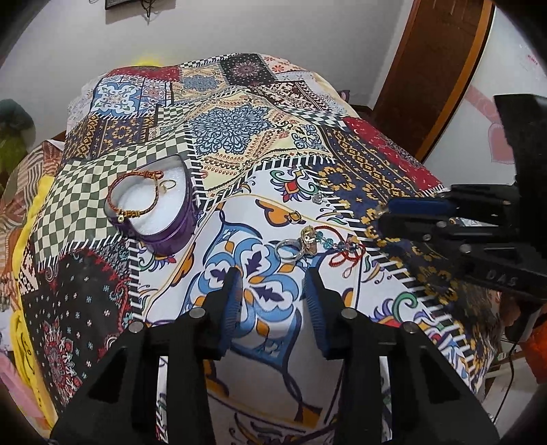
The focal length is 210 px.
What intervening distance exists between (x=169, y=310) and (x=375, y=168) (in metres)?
0.287

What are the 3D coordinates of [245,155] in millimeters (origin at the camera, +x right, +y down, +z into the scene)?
(-34, -77, 239)

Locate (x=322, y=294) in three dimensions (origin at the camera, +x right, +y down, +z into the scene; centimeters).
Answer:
(2.3, 3.6, 9.6)

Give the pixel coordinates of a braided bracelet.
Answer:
[133, 196]

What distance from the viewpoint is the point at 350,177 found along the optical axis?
22.4 cm

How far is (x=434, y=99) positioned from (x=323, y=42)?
0.990m

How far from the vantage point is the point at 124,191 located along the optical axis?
0.177 metres

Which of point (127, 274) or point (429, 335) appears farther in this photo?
point (127, 274)

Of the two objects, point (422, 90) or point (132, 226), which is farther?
point (422, 90)

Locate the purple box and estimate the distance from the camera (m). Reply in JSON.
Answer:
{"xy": [160, 212], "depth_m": 0.170}

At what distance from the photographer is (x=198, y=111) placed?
1.007 feet

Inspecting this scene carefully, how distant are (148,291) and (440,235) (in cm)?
21.5

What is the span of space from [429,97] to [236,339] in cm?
198.0

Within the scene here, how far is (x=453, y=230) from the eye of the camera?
89 mm

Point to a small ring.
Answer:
[166, 186]

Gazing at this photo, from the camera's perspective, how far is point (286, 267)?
0.461ft

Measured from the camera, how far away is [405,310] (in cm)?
10.8

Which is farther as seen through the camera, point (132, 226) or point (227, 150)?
point (227, 150)

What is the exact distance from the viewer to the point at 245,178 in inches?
7.93

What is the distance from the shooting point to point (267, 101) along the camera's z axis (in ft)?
1.200
